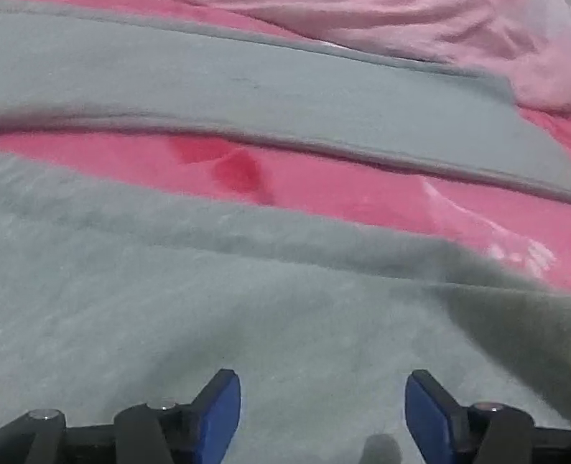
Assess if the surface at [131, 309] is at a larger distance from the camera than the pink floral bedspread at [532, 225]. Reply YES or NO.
NO
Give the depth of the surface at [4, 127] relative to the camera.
about 25.9 centimeters
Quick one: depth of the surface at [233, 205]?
about 24.7 centimeters
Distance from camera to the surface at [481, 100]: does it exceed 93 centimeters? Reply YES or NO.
NO
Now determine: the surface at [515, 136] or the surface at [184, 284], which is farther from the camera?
the surface at [515, 136]
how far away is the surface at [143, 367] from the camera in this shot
about 17.1 centimeters
